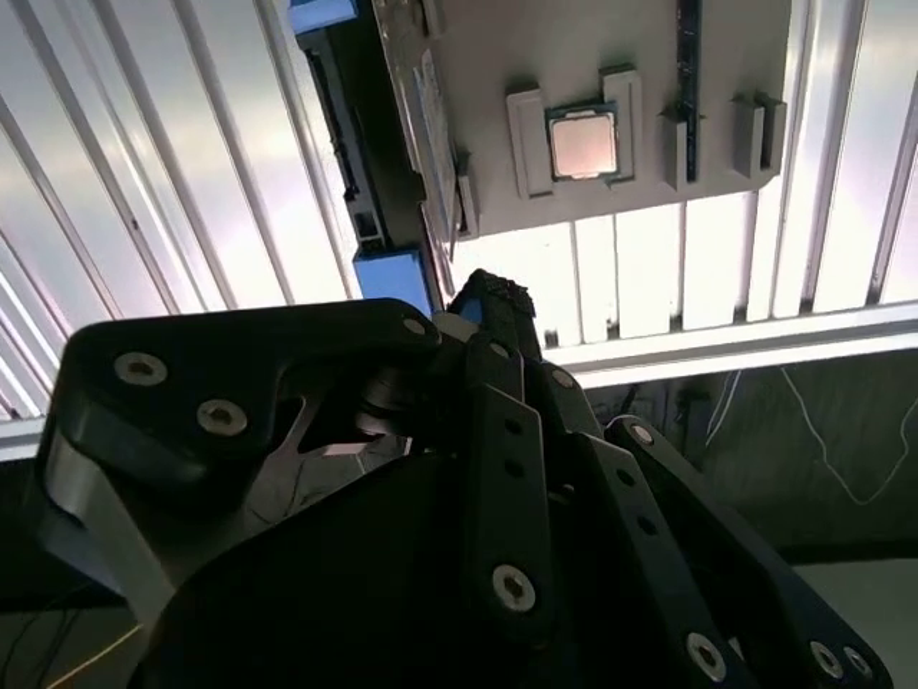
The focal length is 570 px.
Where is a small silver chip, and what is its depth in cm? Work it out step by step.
Location: (584, 132)
Edge pixels: (581, 110), (585, 178)
Size in the image = sqrt((585 - 581)^2 + (178 - 110)^2) = 68 px
Real size ≈ 3.3 cm
Depth = focal length * real size / size in the image = 570 * 3.3 / 68 = 27.7 cm
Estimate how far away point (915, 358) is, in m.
1.34
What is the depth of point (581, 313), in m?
0.37
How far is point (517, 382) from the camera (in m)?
0.11
